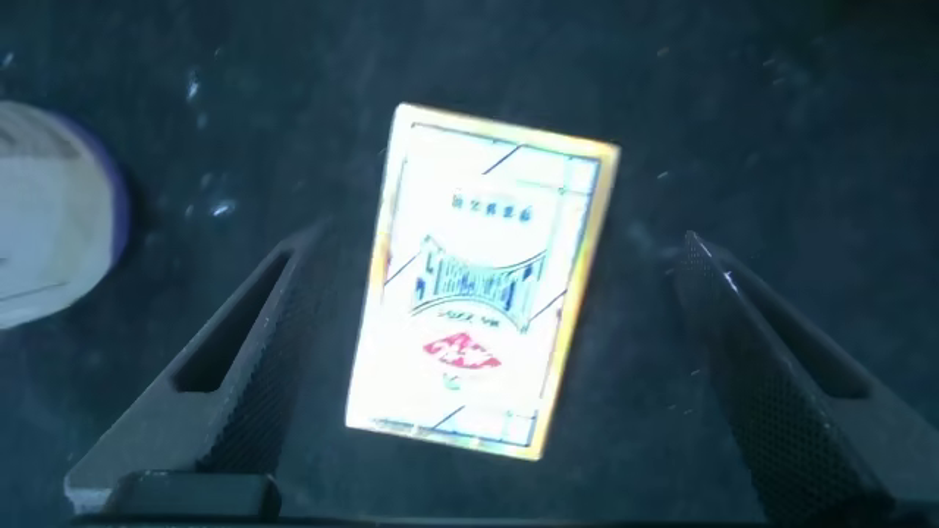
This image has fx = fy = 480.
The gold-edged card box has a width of 2.3 in.
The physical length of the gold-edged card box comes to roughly 3.7 in.
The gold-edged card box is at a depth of 5.2 in.
